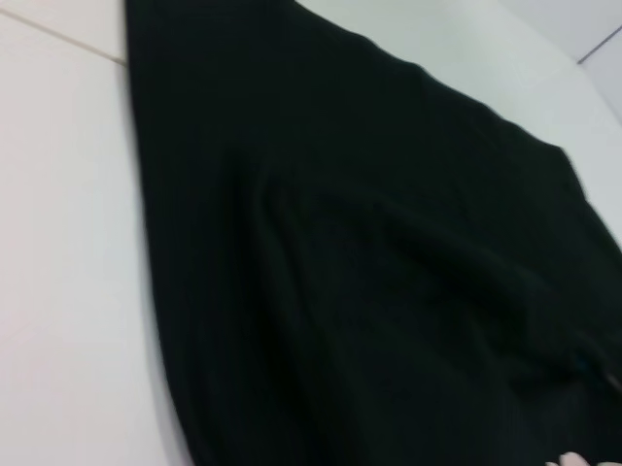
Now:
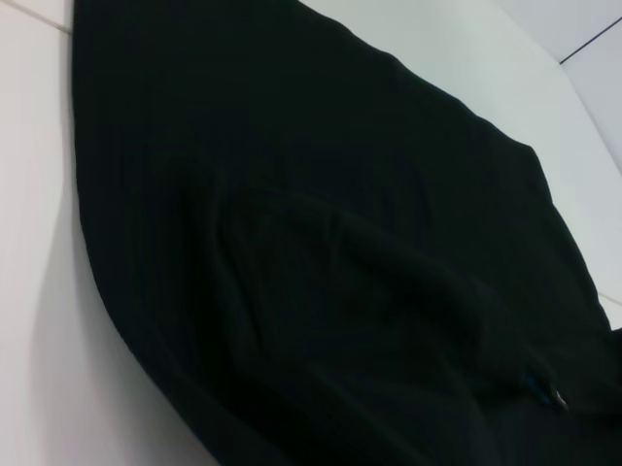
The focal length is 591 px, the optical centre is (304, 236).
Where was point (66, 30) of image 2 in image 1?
[120, 61]
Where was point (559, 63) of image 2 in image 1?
[577, 63]
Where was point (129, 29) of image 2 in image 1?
[176, 57]
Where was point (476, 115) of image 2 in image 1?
[503, 118]
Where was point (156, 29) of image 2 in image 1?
[200, 55]
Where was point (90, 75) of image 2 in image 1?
[147, 101]
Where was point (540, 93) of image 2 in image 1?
[562, 94]
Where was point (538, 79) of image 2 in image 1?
[559, 80]
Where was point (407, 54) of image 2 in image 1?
[431, 64]
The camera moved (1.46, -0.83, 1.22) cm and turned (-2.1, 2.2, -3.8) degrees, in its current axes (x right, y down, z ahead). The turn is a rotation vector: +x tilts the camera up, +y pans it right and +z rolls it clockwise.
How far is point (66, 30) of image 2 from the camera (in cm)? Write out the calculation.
In image 1: (120, 61)
Lens distortion: small
With the camera's turn undone = (120, 61) rotated by (2.1, -2.2, 3.8) degrees = (106, 22)
Parallax in x = 106 − 66 = 40 px
Pixels from centre = 106 − 304 = -198 px
Depth = (focal length × move right − pixels from centre × move ahead) ÷ parallax = (591 × 1.46 − (-198) × 1.22) ÷ 40 = (862.86 − (-241.56)) ÷ 40 = 1104.42 ÷ 40 = 27.6 cm
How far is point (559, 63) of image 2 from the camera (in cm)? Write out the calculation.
In image 1: (577, 63)
Lens distortion: small
With the camera's turn undone = (577, 63) rotated by (2.1, -2.2, 3.8) degrees = (564, 60)
Parallax in x = 564 − 559 = 5 px, too small to triangulate
Estimated depth ≈ 109.3 cm
